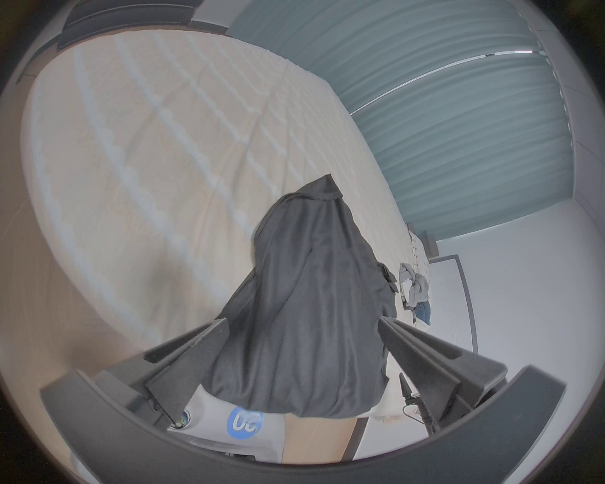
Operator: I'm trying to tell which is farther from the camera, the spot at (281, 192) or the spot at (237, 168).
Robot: The spot at (281, 192)
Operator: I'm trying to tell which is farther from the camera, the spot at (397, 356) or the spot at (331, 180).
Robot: The spot at (331, 180)
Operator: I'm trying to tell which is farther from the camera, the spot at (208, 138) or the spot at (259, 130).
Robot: The spot at (259, 130)
